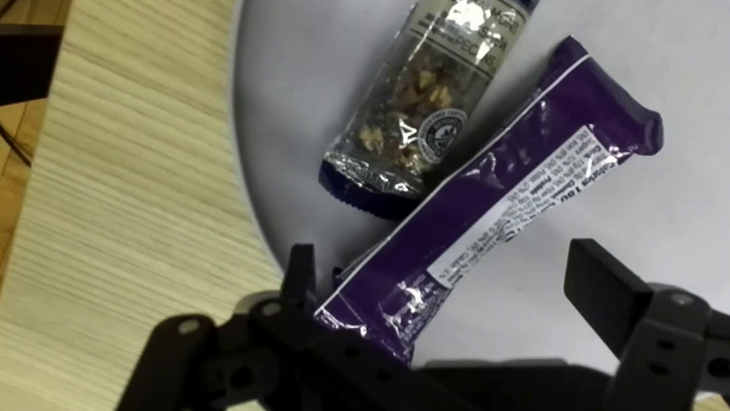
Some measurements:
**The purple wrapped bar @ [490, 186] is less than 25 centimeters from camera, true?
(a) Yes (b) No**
a

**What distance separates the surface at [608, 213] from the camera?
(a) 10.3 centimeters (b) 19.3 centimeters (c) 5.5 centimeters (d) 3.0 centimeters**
b

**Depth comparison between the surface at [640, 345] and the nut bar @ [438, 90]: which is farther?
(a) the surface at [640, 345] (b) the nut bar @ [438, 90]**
b

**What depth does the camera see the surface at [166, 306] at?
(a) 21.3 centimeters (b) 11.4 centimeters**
a

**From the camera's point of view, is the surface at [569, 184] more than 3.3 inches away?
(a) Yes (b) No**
a

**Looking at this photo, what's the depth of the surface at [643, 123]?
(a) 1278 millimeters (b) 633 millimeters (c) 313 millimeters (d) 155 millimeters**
d

